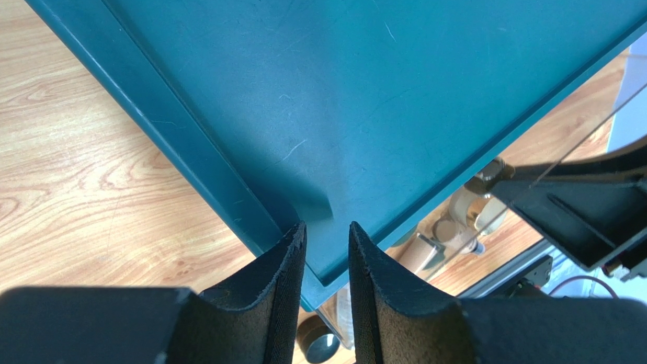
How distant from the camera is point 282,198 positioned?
5.62 inches

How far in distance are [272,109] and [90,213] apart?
207 mm

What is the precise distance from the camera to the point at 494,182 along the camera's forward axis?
0.247 metres

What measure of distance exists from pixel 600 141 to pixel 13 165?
76.9cm

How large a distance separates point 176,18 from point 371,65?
2.97 inches

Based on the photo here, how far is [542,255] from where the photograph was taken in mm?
613

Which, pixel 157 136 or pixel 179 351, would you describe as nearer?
pixel 179 351

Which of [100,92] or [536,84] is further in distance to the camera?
[100,92]

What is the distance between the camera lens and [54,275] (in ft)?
0.852

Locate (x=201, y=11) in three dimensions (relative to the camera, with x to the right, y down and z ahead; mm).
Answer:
(-41, -57, 113)

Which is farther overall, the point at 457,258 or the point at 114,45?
the point at 457,258

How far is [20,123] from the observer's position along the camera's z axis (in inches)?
8.56

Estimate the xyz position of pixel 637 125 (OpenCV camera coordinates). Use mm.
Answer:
(537, -96, 570)

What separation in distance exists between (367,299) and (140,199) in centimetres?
25.2

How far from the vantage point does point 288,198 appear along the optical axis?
144mm

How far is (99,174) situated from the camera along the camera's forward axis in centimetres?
24.8

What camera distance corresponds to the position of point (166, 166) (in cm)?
26.8

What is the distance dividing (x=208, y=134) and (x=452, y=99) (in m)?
0.116

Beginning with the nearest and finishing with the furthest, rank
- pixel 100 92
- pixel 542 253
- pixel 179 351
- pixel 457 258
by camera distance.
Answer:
pixel 179 351 → pixel 100 92 → pixel 457 258 → pixel 542 253

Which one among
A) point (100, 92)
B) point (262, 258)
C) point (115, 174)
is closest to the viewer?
point (262, 258)

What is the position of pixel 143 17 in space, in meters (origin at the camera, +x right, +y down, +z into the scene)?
(-0.056, -0.051, 0.105)

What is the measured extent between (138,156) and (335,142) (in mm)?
182

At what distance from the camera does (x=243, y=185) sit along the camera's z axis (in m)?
0.130
